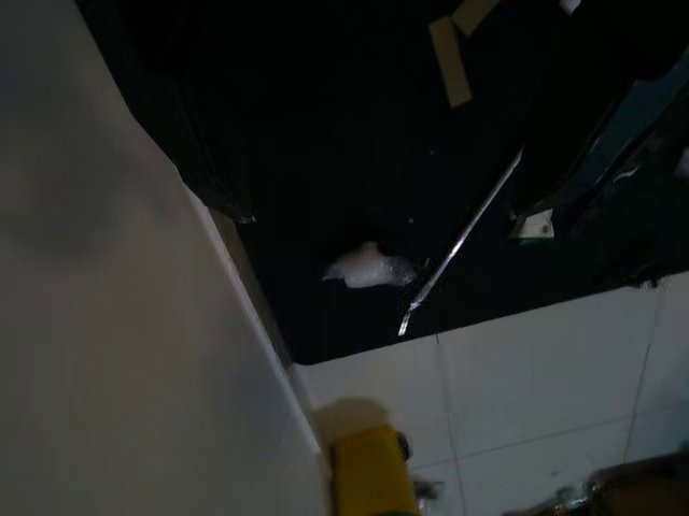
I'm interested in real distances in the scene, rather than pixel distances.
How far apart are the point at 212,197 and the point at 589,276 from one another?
3.228 feet

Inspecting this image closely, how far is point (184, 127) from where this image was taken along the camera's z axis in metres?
0.075

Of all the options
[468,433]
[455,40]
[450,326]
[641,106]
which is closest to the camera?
[641,106]

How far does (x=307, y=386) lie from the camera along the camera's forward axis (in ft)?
3.296

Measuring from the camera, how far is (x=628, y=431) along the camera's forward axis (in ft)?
4.102

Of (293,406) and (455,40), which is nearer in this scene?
(455,40)

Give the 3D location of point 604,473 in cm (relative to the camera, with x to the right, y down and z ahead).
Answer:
(83.9, 68.6, 135.8)

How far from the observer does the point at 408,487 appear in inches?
38.57

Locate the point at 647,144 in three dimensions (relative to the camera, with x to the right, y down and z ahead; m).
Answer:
(0.527, -0.201, 0.736)

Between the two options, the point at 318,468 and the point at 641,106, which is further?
the point at 318,468

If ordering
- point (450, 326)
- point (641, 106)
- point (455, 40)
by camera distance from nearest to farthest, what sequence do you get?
point (641, 106), point (455, 40), point (450, 326)

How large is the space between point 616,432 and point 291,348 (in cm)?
102.3

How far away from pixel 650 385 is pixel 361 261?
37.35 inches

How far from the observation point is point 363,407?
1.068 meters

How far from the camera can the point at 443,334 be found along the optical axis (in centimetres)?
96.0

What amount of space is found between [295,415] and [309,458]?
0.361 ft

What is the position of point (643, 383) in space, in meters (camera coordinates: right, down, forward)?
(0.803, 0.329, 1.133)

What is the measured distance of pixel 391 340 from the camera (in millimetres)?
944

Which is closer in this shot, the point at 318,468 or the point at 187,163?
the point at 187,163

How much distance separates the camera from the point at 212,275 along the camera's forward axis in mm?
641

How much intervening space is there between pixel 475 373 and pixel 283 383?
478 millimetres

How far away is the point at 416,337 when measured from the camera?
94.7cm

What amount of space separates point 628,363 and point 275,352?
35.53 inches
